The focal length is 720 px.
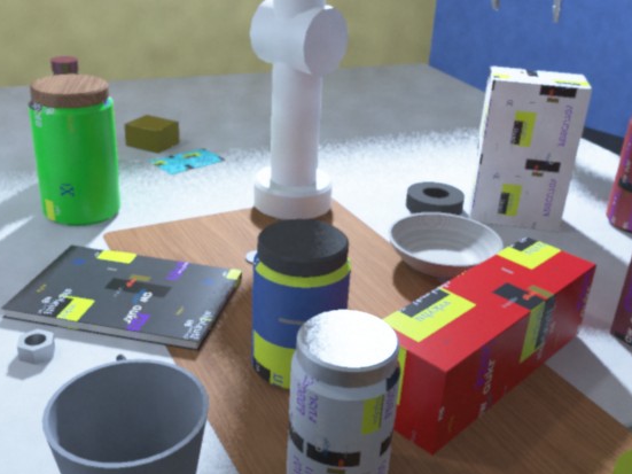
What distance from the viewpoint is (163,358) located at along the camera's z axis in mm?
580

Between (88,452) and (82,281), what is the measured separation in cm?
24.7

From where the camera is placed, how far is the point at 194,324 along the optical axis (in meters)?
0.61

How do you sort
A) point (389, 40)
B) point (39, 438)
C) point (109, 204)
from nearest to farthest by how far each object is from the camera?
point (39, 438), point (109, 204), point (389, 40)

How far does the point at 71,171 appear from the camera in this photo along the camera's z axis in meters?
0.74

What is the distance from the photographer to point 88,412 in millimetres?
435

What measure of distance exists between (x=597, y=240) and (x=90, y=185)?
1.824 ft

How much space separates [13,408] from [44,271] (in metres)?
0.18

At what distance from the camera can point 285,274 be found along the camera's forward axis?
1.662 feet

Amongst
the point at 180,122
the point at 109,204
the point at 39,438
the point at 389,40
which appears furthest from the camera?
the point at 389,40

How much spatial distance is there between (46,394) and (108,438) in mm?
111

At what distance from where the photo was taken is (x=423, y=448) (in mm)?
501

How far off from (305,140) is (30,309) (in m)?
0.33

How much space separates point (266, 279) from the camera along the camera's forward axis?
512mm

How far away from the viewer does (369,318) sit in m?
0.44

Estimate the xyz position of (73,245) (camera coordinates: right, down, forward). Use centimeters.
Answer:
(-24.6, 0.8, 73.8)

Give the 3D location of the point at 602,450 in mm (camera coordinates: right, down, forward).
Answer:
(203, 151, 511)

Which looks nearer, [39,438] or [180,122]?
[39,438]

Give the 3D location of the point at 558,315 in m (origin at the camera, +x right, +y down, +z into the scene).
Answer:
(0.194, 0.063, 0.580)

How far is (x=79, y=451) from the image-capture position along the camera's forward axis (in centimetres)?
43.1

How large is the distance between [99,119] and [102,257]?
14.3 centimetres

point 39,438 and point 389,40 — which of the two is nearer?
point 39,438
